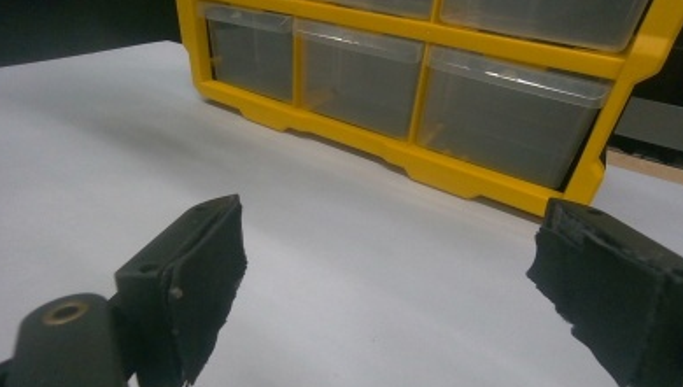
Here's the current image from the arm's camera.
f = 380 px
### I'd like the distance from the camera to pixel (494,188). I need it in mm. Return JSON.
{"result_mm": 278}

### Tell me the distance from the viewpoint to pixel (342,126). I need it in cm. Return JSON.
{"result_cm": 34.0}

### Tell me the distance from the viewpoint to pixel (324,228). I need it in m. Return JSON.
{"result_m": 0.256}

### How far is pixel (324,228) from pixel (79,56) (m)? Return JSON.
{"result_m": 0.488}

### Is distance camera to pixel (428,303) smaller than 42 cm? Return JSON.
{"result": true}

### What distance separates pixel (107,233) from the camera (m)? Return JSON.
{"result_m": 0.238}

